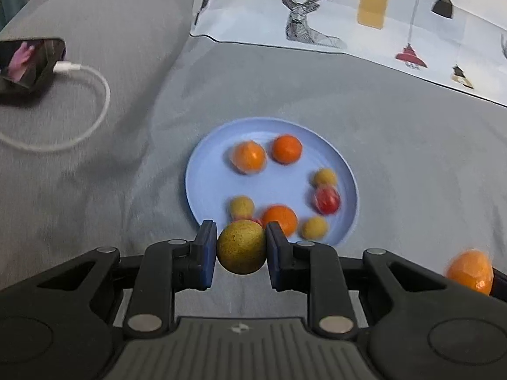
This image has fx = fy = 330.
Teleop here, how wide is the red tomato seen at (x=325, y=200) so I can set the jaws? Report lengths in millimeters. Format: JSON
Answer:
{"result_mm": 30}
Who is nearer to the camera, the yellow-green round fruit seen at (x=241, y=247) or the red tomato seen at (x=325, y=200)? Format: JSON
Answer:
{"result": "yellow-green round fruit"}
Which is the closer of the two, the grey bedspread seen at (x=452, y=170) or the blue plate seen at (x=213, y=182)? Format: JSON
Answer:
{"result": "blue plate"}
